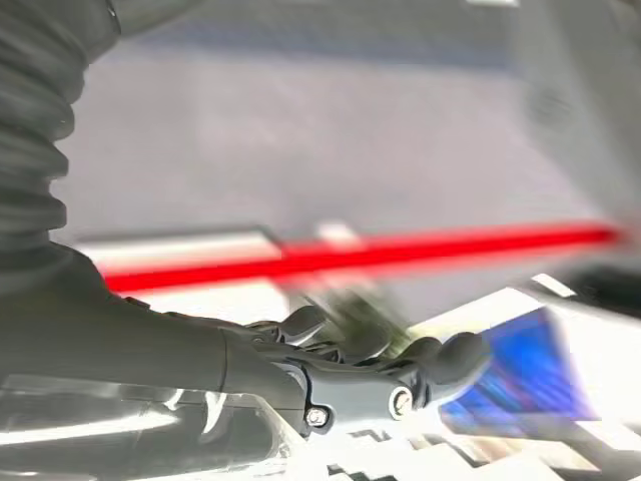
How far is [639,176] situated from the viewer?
0.72 metres

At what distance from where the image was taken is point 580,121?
2.767 ft

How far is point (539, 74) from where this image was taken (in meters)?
0.95

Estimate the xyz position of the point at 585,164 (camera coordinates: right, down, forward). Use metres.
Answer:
(0.545, -0.156, 0.845)

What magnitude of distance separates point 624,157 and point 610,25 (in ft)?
1.08

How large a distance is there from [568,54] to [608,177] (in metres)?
0.27

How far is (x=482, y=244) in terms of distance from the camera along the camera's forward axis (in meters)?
0.66

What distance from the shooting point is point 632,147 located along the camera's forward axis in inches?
29.41

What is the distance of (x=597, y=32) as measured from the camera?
85.7 cm

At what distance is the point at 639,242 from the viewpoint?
0.74m

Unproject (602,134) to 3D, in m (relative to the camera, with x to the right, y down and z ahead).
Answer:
(0.545, -0.204, 0.791)

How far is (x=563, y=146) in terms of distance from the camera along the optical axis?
0.90 metres

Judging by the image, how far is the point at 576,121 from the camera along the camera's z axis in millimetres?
851

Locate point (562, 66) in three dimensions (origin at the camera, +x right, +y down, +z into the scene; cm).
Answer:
(51.0, -36.7, 87.1)
